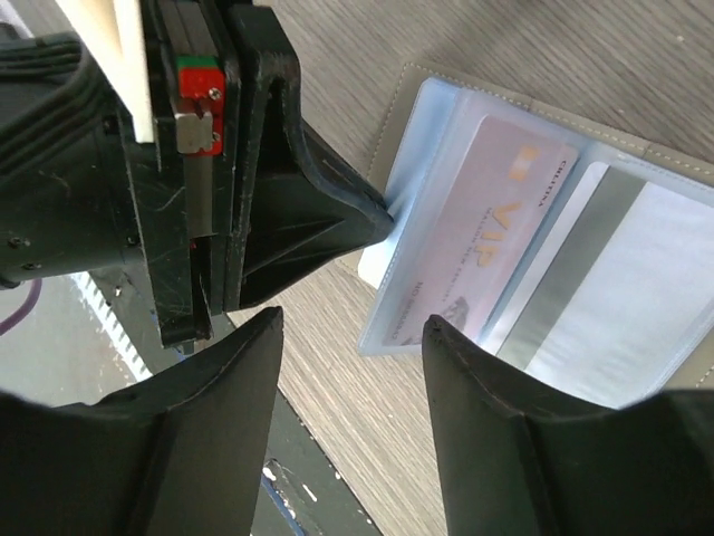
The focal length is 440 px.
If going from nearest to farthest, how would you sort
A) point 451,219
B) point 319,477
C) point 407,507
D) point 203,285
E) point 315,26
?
point 203,285 → point 451,219 → point 315,26 → point 407,507 → point 319,477

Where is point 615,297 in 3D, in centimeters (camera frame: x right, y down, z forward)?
(9.3, 1.1, 15.7)

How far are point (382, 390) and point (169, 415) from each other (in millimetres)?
177

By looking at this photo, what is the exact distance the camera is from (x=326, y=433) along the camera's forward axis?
0.257 m

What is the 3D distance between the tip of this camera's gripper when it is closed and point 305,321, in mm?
103

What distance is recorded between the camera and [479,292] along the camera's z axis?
182 millimetres

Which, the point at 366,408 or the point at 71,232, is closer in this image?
the point at 71,232

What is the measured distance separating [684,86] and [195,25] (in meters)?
0.151

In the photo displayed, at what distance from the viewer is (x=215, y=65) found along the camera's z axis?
0.250 feet

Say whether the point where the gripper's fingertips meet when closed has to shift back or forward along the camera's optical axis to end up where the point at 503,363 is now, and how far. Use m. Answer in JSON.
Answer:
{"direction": "back", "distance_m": 0.052}

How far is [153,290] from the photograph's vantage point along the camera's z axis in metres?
0.110

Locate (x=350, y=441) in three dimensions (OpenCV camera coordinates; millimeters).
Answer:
(-4, 99, 248)

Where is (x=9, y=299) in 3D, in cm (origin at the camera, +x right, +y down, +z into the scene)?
(-35.8, 3.3, 44.3)

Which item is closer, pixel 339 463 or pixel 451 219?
pixel 451 219

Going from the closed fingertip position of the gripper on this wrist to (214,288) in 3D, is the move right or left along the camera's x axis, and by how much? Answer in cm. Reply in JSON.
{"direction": "left", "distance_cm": 4.1}

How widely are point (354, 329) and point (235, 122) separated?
16.0cm

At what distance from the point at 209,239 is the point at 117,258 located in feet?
0.074

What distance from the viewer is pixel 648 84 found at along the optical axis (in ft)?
0.481

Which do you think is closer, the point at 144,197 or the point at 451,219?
the point at 144,197

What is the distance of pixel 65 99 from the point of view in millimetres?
89

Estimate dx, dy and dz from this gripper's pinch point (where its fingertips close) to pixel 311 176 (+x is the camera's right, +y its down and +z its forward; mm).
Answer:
(-10, -43, -31)

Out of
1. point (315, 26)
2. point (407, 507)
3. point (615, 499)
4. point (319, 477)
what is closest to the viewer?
point (615, 499)

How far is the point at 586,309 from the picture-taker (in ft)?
0.535

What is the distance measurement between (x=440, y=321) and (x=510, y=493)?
6.8cm

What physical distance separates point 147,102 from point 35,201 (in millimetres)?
40

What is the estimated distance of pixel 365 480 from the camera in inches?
9.76

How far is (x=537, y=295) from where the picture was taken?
0.172 metres
